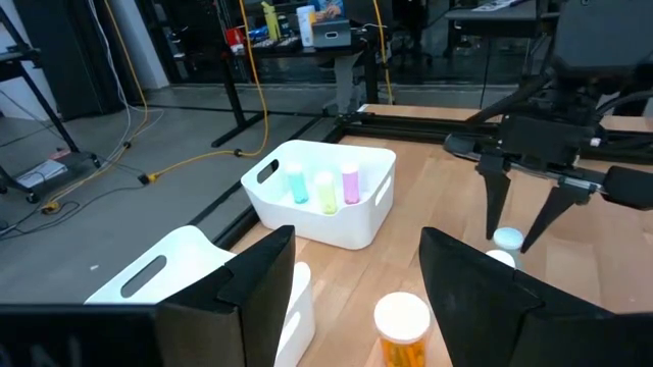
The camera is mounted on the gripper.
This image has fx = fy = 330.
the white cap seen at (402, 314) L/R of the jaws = Right.
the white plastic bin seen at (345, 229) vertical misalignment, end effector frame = Down 5.5in.
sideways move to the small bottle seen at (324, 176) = Left 0.7in.
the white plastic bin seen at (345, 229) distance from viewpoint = 16.6in.
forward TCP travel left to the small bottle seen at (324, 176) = 14.2in.
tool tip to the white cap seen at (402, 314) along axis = 5.0in.
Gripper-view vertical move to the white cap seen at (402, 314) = Down.
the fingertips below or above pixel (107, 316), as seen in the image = Above.
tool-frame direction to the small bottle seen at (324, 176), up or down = Down.
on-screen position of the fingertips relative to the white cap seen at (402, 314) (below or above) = Above.
